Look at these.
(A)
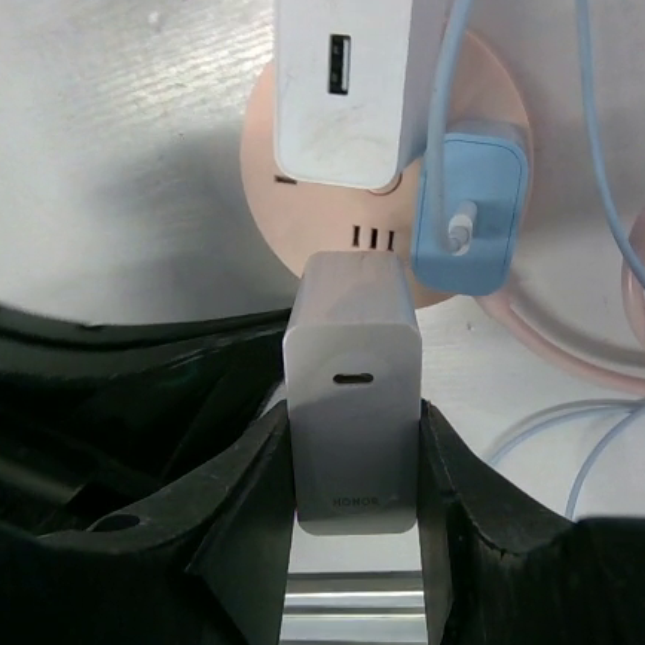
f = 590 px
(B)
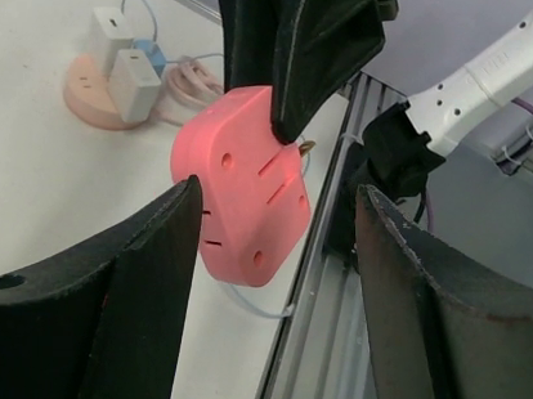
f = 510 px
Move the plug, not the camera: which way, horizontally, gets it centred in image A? left
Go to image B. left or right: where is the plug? left
